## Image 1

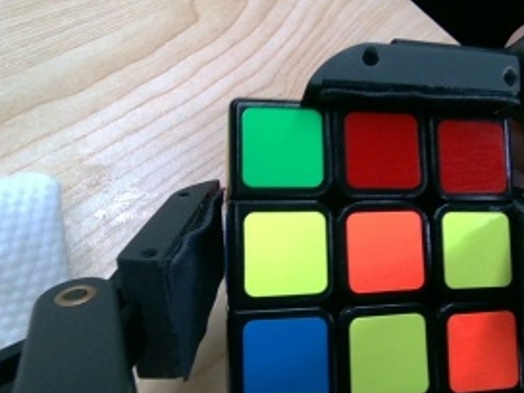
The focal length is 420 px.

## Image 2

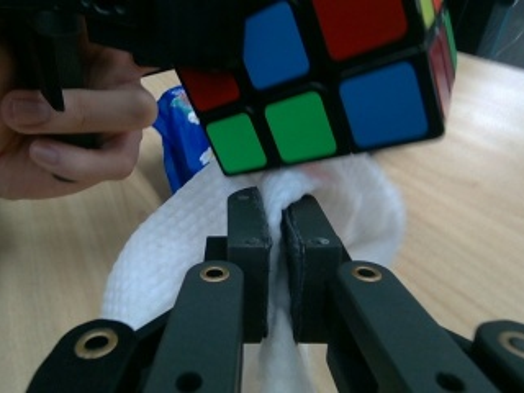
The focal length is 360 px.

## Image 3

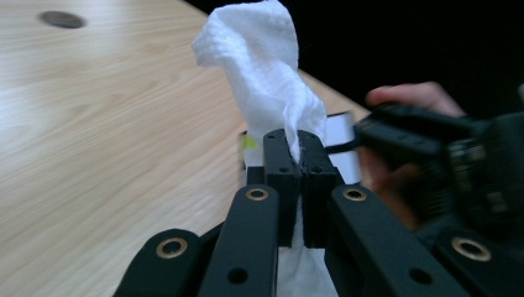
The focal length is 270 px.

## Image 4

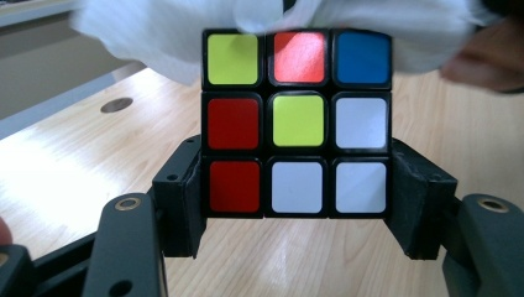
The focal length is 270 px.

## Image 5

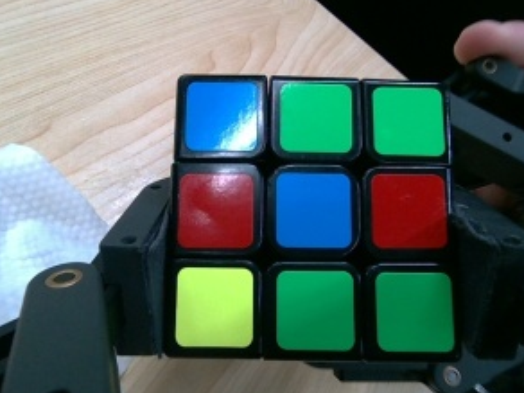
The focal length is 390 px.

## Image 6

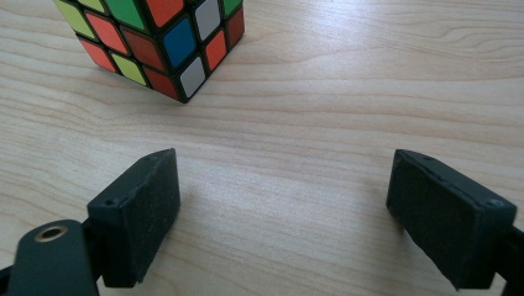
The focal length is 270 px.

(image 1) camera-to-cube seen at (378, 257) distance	0.08 meters
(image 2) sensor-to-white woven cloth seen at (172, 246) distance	0.11 meters
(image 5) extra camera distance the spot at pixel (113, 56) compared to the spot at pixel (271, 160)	0.15 meters
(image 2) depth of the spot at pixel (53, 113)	0.14 meters
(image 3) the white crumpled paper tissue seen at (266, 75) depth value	0.12 meters
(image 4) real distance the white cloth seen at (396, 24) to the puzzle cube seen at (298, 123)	0.04 meters
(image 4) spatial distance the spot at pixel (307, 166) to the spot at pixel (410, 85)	0.35 meters
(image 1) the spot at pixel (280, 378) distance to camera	0.09 meters
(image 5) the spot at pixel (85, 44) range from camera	0.23 meters
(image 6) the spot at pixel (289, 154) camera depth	0.11 meters
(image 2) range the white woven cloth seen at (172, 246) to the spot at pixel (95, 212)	0.18 meters
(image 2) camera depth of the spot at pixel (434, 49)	0.07 meters
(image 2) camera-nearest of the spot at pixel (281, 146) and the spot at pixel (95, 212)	the spot at pixel (281, 146)
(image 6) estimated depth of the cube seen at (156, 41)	0.09 meters
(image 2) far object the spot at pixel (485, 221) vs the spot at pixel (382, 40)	the spot at pixel (485, 221)
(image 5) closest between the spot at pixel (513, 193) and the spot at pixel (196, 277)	the spot at pixel (196, 277)
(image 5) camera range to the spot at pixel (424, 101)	0.09 meters
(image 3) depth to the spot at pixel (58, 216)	0.18 meters
